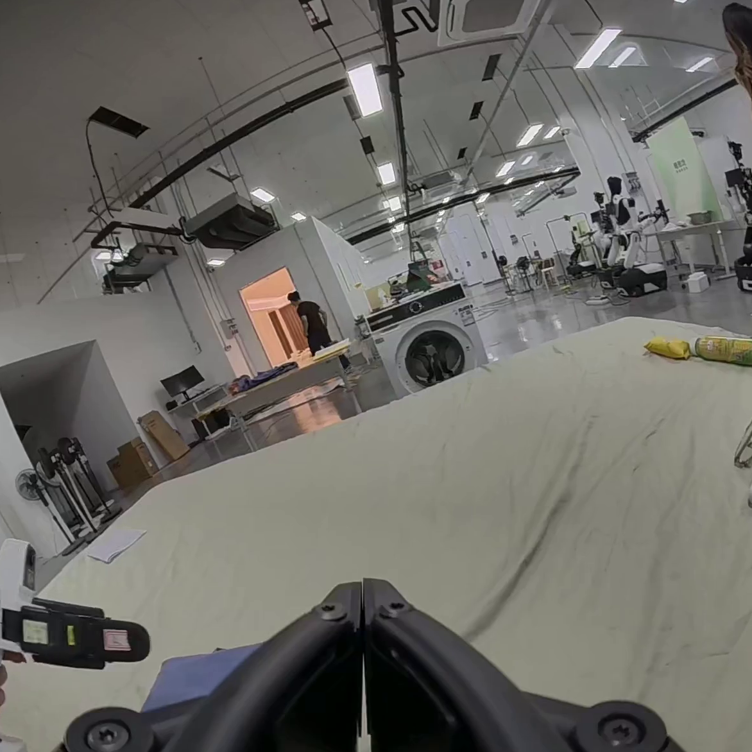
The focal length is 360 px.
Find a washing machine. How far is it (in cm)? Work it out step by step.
Position in the image: (428, 341)
Opposite edges: (380, 357), (475, 318)
Span in the image = √((475 - 380)² + (357 - 318)²) = 103 px
True span ≈ 59.8 cm
Depth = focal length × true span / span in the image = 360 × 59.8 / 103 = 209.0 cm
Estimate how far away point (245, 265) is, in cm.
662.1
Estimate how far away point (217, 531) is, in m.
0.742
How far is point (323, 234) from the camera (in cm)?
659.0
